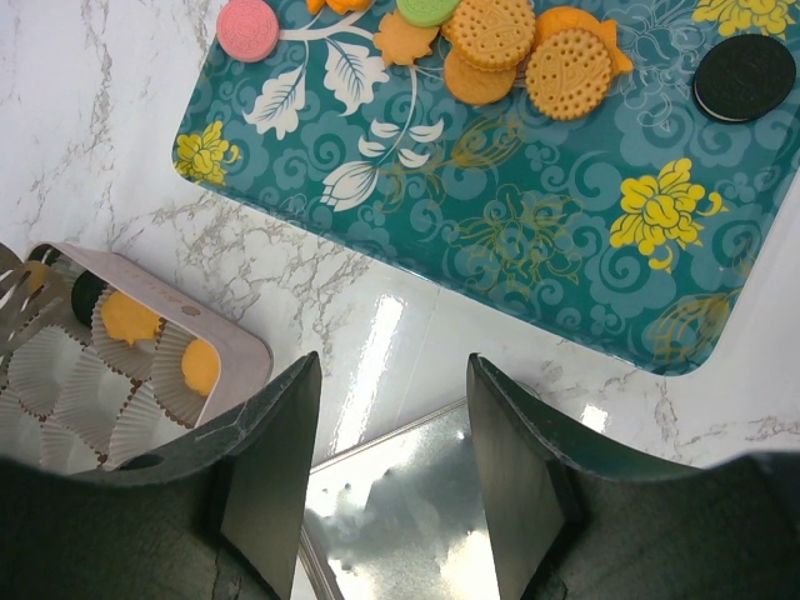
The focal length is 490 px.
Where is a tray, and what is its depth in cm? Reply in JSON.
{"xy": [609, 228], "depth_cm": 28.3}
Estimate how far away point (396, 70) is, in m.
0.33
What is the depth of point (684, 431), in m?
0.27
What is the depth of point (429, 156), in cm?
31.6
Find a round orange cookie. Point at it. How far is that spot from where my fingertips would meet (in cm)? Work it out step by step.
Where the fingertips would meet: at (391, 369), depth ~ 14.9 cm
Round orange cookie: at (476, 86), depth ~ 29.0 cm
Ahead = object depth - fingertip depth = 29.0 - 14.9 = 14.1 cm
Right of the fingertips ~ 4.9 cm
Down from the fingertips ~ -14.8 cm
Straight-line distance = sqrt(ahead**2 + right**2 + down**2) = sqrt(14.1**2 + 4.9**2 + (-14.8)**2) = 21.0 cm
